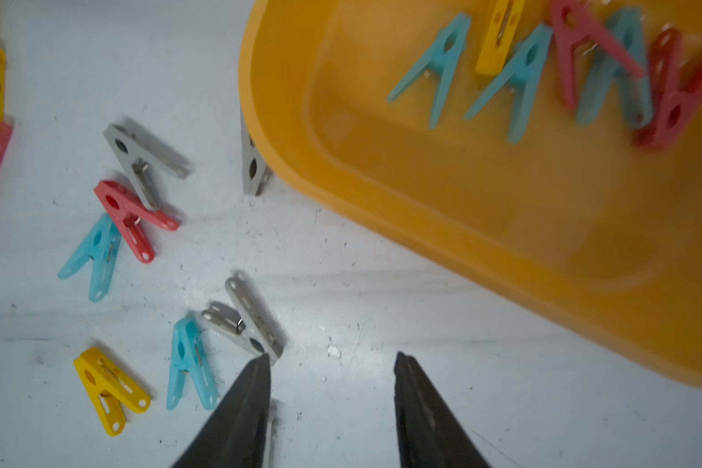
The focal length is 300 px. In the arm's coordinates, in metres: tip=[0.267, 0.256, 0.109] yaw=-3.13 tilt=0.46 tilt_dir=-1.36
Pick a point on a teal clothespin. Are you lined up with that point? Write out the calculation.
Teal clothespin: at (438, 61)
Spot straight below the gripper: (352, 286)
Error right in the image ≈ 0.048 m
Error up in the image ≈ 0.122 m
Image right, in the arm's axes = (cos(yaw), sin(yaw)) = (cos(-3.13), sin(-3.13)) = (-1.000, -0.012)
Image up, in the arm's axes = (-sin(yaw), cos(yaw)) = (0.012, -1.000)
Move = error right · image right + error up · image up = 0.048 · (-1.000, -0.012) + 0.122 · (0.012, -1.000) = (-0.047, -0.123) m
Target = tip + move = (0.267, 0.256) + (-0.047, -0.123) = (0.220, 0.133) m
Distance to move = √((-0.047)² + (-0.123)²) = 0.132 m
Lined up (within 0.02 m)? 0.132 ≥ 0.02, so no
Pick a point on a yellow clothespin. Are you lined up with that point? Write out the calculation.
Yellow clothespin: at (111, 387)
Spot straight below the gripper: (352, 286)
Error right in the image ≈ -0.161 m
Error up in the image ≈ -0.067 m
Image right, in the arm's axes = (cos(yaw), sin(yaw)) = (cos(-3.13), sin(-3.13)) = (-1.000, -0.012)
Image up, in the arm's axes = (-sin(yaw), cos(yaw)) = (0.012, -1.000)
Move = error right · image right + error up · image up = -0.161 · (-1.000, -0.012) + (-0.067) · (0.012, -1.000) = (0.160, 0.069) m
Target = tip + move = (0.267, 0.256) + (0.160, 0.069) = (0.427, 0.325) m
Distance to move = √(0.160² + 0.069²) = 0.174 m
Lined up (within 0.02 m)? 0.174 ≥ 0.02, so no
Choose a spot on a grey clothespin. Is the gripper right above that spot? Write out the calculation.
Grey clothespin: at (240, 323)
Spot straight below the gripper: (352, 286)
Error right in the image ≈ -0.072 m
Error up in the image ≈ -0.025 m
Image right, in the arm's axes = (cos(yaw), sin(yaw)) = (cos(-3.13), sin(-3.13)) = (-1.000, -0.012)
Image up, in the arm's axes = (-sin(yaw), cos(yaw)) = (0.012, -1.000)
Move = error right · image right + error up · image up = -0.072 · (-1.000, -0.012) + (-0.025) · (0.012, -1.000) = (0.072, 0.026) m
Target = tip + move = (0.267, 0.256) + (0.072, 0.026) = (0.339, 0.282) m
Distance to move = √(0.072² + 0.026²) = 0.077 m
Lined up (within 0.02 m)? 0.077 ≥ 0.02, so no
